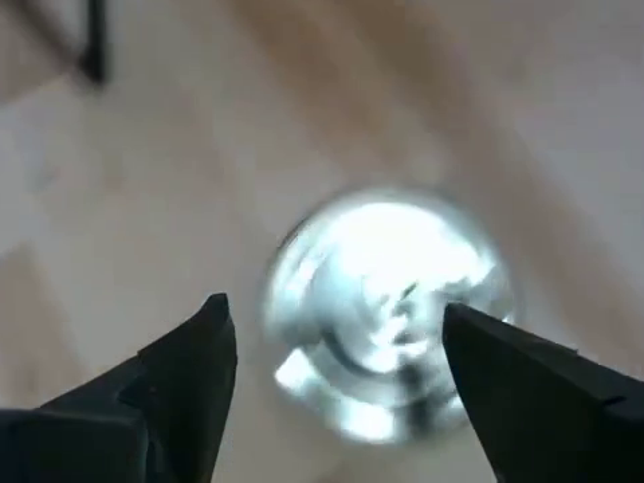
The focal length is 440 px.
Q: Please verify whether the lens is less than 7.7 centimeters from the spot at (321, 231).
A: nope
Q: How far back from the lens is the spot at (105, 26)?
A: approx. 22.0 centimeters
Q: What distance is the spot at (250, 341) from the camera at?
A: approx. 17.8 centimeters
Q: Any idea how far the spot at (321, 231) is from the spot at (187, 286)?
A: approx. 6.2 centimeters
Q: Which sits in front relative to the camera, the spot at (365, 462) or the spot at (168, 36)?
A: the spot at (365, 462)
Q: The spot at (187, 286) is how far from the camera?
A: approx. 18.4 centimeters
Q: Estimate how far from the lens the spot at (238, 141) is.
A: approx. 20.2 centimeters
